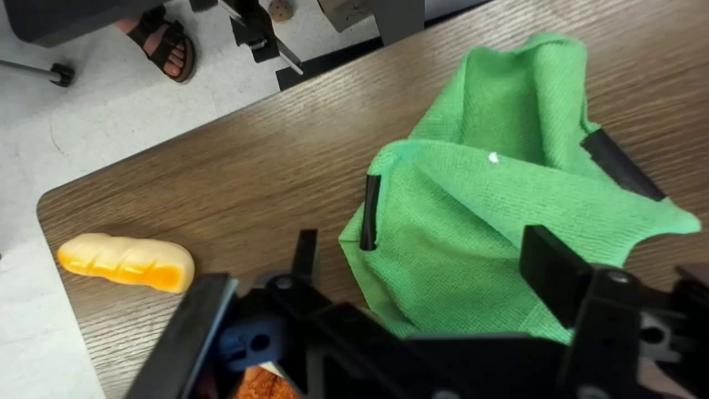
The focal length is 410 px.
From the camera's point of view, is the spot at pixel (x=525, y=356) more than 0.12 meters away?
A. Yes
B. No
B.
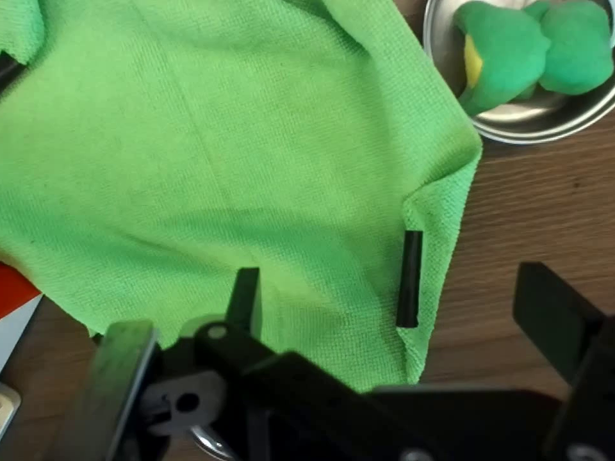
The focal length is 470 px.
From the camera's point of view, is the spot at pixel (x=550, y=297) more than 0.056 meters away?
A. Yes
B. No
A.
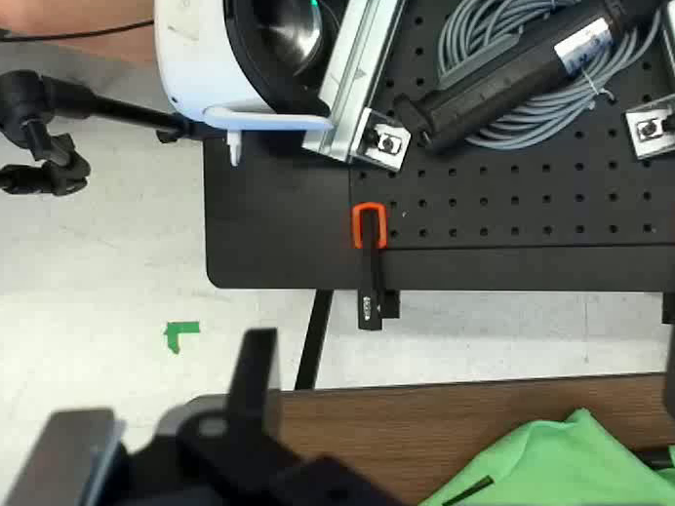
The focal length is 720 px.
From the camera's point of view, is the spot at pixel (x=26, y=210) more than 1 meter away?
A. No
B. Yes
B.
